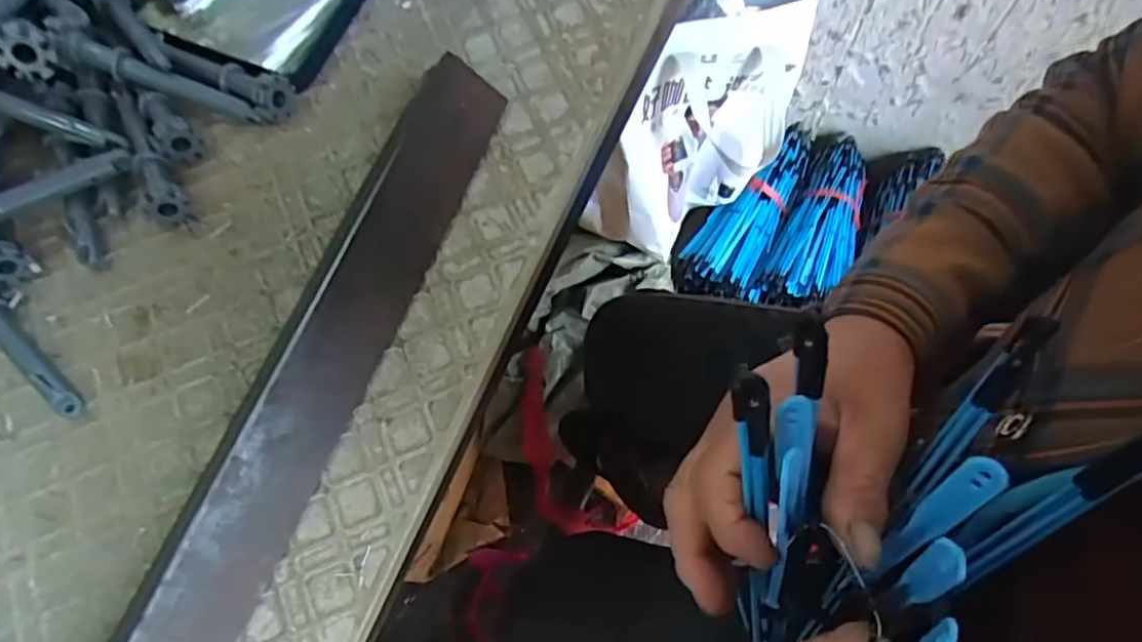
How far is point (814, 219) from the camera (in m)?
0.949
